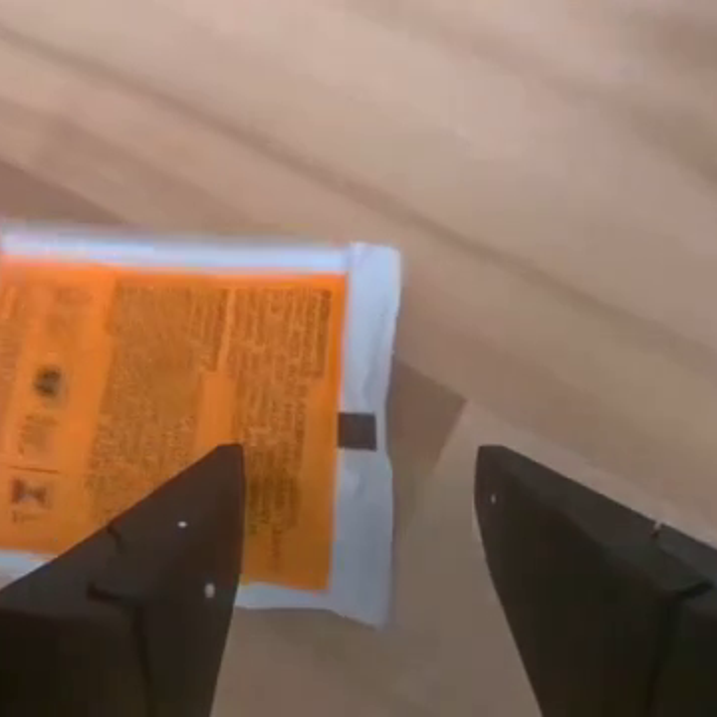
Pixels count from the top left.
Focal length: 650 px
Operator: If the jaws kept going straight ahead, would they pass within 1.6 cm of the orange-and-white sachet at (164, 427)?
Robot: no
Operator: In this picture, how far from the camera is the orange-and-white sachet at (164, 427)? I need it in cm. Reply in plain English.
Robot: It's 12.0 cm away.
